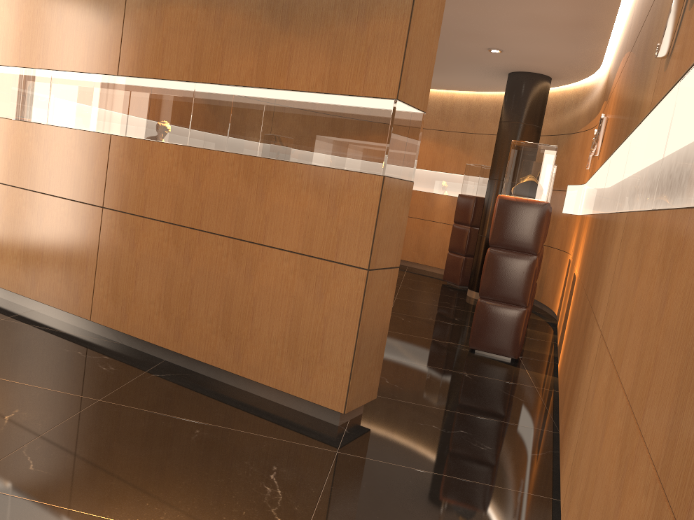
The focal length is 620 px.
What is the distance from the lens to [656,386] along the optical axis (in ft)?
4.38

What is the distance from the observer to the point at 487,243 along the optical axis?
9079 mm

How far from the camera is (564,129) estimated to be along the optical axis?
30.4 ft

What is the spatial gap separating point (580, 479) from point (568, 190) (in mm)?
7146

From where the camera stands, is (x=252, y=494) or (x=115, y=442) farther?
(x=115, y=442)

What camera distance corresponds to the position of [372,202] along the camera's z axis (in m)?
3.36

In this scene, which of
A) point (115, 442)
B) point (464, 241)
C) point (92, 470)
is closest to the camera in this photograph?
point (92, 470)

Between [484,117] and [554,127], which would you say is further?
[484,117]

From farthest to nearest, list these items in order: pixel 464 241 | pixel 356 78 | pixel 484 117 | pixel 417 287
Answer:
pixel 484 117 > pixel 464 241 > pixel 417 287 > pixel 356 78

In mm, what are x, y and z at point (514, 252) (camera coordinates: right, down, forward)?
(1528, -70, 5676)

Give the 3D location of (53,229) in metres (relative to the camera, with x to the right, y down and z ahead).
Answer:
(-2.21, -0.23, 4.66)

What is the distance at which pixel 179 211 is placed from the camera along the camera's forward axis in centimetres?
404

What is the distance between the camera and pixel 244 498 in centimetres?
263

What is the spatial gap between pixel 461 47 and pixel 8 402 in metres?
6.70

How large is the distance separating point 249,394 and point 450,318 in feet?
13.0

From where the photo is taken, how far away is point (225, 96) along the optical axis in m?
3.84

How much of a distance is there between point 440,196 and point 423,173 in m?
0.56

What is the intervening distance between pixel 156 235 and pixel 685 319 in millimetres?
3529

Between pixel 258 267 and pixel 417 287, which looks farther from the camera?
pixel 417 287

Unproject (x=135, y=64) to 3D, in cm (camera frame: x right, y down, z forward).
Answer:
(-143, -132, 419)

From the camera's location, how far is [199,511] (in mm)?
2471

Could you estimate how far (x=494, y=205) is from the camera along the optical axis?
29.6ft

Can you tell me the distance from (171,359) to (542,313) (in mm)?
6154
